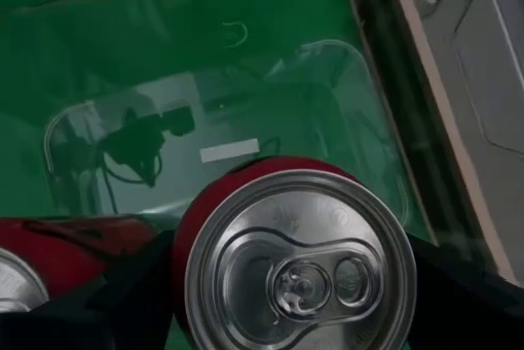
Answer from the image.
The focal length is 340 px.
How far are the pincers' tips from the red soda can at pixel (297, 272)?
1.4 inches

